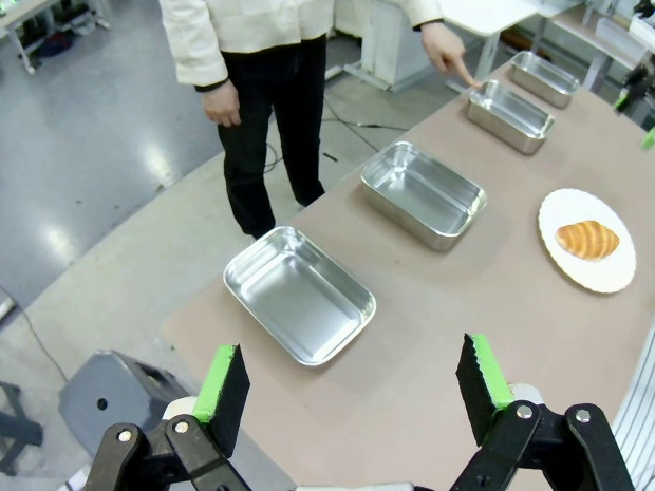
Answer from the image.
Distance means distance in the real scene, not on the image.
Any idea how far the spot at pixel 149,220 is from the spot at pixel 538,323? About 1.720 metres apart.
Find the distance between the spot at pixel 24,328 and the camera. 1.390 metres, roughly.
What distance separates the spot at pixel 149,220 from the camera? That's 1.731 metres.
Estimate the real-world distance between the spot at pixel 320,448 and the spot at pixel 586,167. About 0.764 metres.
